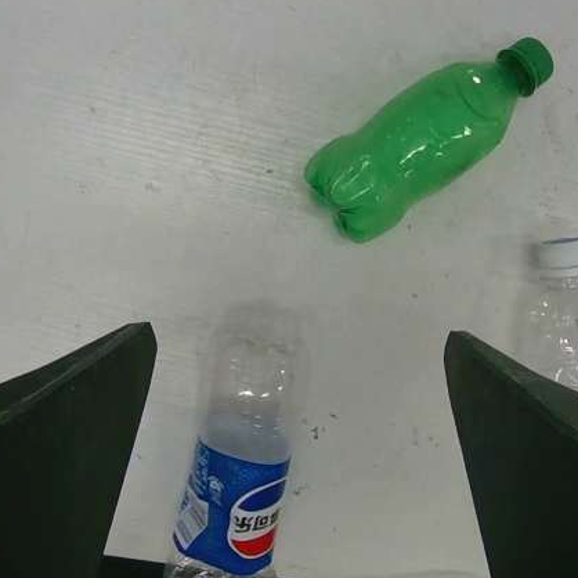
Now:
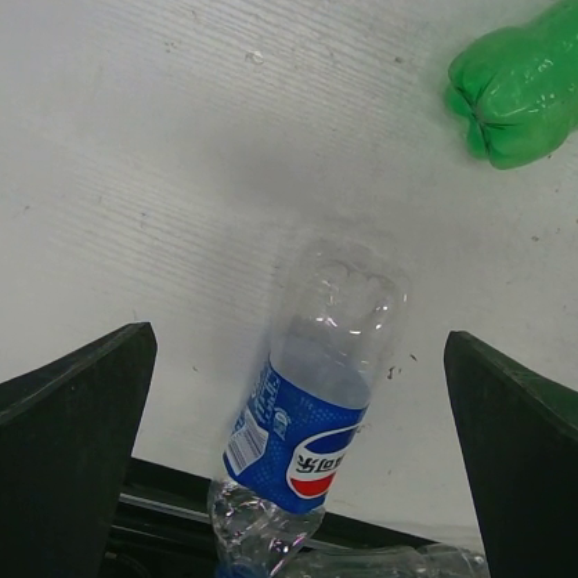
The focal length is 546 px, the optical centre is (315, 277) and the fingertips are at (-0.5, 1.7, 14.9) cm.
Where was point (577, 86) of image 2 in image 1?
[396, 172]
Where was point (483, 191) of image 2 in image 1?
[360, 263]
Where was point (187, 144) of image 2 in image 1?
[108, 262]
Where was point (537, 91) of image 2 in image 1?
[366, 181]
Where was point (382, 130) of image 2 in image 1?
[267, 227]
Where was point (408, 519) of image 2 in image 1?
[361, 574]
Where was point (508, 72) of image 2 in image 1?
[342, 170]
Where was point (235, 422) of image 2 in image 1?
[181, 502]
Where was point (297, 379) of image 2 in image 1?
[222, 447]
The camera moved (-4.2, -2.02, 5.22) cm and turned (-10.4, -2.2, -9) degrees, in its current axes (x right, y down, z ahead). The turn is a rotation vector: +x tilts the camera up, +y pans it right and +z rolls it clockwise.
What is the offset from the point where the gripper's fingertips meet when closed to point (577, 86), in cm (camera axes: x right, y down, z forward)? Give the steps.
Same point in image 1: (396, 172)
Lens distortion: small
Without the rotation = (396, 172) rotated by (10.4, 2.2, 9) degrees = (447, 80)
Shift in x = 447 - 577 = -130 px
Pixels from centre = 447 - 315 = 132 px
Depth = (focal length · move right - pixels from centre · move ahead) / shift = (546 · (-4.2) - 132 · 5.22) / (-130) = (-2293.2 - 689.04) / (-130) = -2982.24 / (-130) = 22.9 cm
Right of the camera = (x - centre x) · depth / focal length = (577 - 315) · 22.9 / 546 = 11.0 cm
Down from the camera = (y - centre y) · depth / focal length = (86 - 277) · 22.9 / 546 = -8.0 cm
Offset = (right, down, depth) - fingertips = (11.0, -8.0, 22.9) - (-0.5, 1.7, 14.9) = (11.5, -9.7, 8.0) cm
Between the fingers? no
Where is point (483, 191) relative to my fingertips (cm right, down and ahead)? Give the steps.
Same point in image 1: (360, 263)
Lens distortion: small
Without the rotation = (360, 263) rotated by (10.4, 2.2, 9) degrees = (392, 172)
Shift in x = 392 - 483 = -91 px
Pixels from centre = 392 - 315 = 77 px
Depth = (focal length · move right - pixels from centre · move ahead) / shift = (546 · (-4.2) - 77 · 5.22) / (-91) = (-2293.2 - 401.94) / (-91) = -2695.14 / (-91) = 29.6 cm
Right of the camera = (x - centre x) · depth / focal length = (483 - 315) · 29.6 / 546 = 9.1 cm
Down from the camera = (y - centre y) · depth / focal length = (191 - 277) · 29.6 / 546 = -4.7 cm
Offset = (right, down, depth) - fingertips = (9.1, -4.7, 29.6) - (-0.5, 1.7, 14.9) = (9.6, -6.4, 14.7) cm
Between the fingers? no
